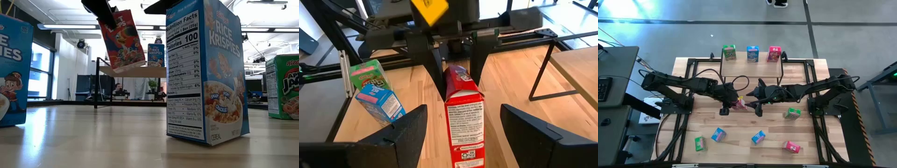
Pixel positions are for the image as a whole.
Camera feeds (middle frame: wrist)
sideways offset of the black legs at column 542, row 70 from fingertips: Right by 19 cm.
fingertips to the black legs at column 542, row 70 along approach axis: 23 cm.
